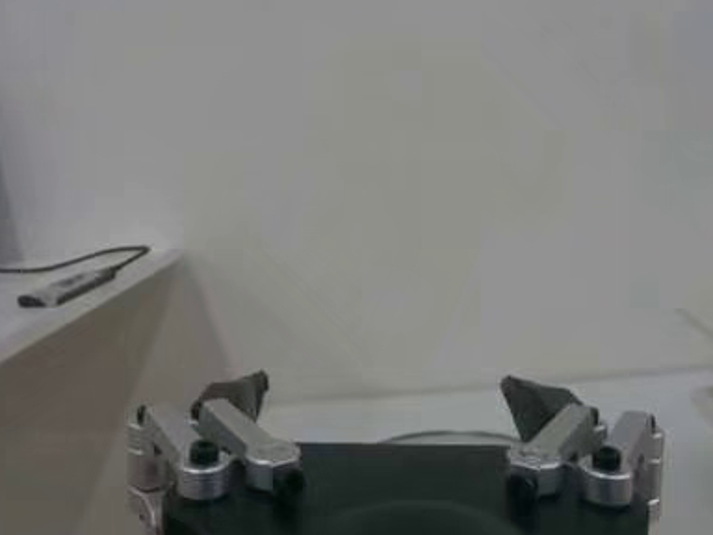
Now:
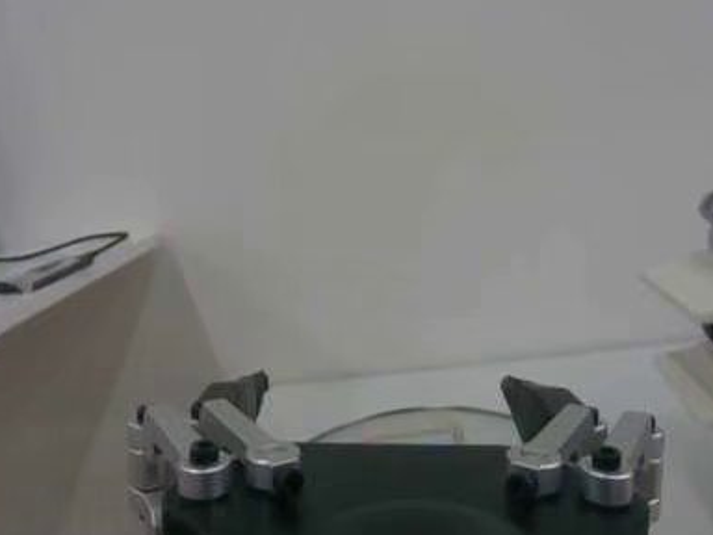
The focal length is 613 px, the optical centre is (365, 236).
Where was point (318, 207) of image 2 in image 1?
[340, 224]
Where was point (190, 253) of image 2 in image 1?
[210, 267]
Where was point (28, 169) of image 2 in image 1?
[52, 180]
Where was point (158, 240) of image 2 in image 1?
[179, 254]
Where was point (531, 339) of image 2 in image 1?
[554, 362]
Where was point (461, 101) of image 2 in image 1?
[487, 121]
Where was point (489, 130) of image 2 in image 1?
[515, 151]
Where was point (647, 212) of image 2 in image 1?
[674, 237]
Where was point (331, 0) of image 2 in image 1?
[359, 18]
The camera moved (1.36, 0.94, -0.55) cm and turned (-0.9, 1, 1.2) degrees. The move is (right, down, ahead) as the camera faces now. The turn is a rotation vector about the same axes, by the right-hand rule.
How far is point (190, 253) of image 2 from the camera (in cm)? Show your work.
Match in image 1: (210, 267)
Lens distortion: small
Without the rotation = (210, 267) rotated by (0.9, -1, -1.2) degrees = (199, 261)
Parallax in x = 199 − 190 = 9 px, too small to triangulate
Estimated depth ≈ 71.7 cm
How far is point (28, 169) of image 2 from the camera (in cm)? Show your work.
Match in image 1: (52, 180)
Lens distortion: small
Without the rotation = (52, 180) rotated by (0.9, -1, -1.2) degrees = (37, 176)
Parallax in x = 37 − 28 = 9 px, too small to triangulate
Estimated depth ≈ 71.3 cm
